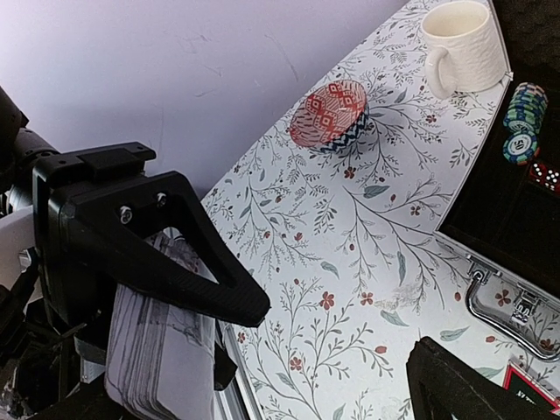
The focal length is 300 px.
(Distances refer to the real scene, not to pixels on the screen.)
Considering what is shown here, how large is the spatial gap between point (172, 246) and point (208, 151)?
1.668ft

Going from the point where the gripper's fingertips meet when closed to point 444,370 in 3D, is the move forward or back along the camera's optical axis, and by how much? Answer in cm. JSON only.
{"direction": "back", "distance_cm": 2.4}

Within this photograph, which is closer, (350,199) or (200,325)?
(200,325)

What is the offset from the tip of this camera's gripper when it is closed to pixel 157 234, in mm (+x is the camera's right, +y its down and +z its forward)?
(-56, -41, 30)

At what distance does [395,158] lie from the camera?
1.107 ft

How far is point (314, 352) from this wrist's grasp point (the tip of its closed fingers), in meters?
0.217

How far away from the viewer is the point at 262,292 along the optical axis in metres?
0.112

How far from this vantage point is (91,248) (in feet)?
0.284

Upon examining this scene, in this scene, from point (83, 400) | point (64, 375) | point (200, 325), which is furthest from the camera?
point (64, 375)

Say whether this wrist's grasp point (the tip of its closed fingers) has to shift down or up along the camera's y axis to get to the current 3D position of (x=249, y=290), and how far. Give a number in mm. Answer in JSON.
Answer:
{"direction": "up", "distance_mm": 22}

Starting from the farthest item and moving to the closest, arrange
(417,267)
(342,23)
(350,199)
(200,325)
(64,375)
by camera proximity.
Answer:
(64,375), (342,23), (350,199), (417,267), (200,325)

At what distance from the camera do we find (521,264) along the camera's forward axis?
0.554ft

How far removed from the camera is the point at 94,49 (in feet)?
1.321

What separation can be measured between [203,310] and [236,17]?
54.0cm

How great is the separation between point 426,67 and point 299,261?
27.2cm

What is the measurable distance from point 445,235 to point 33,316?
3970 millimetres

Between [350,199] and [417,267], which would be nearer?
[417,267]

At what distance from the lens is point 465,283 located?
0.222m

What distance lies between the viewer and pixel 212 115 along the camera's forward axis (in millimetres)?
563

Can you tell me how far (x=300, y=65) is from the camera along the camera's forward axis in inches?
22.25

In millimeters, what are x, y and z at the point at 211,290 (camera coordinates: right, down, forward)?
(-24, 28, 99)

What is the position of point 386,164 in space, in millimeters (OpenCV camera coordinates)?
(126, -52, 341)

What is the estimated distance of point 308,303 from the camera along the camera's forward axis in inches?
12.58

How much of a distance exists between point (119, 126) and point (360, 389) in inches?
22.39

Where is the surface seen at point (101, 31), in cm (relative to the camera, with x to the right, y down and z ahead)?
(-31.4, -30.8, 39.0)

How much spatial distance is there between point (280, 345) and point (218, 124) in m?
0.437

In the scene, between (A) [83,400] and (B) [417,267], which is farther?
(B) [417,267]
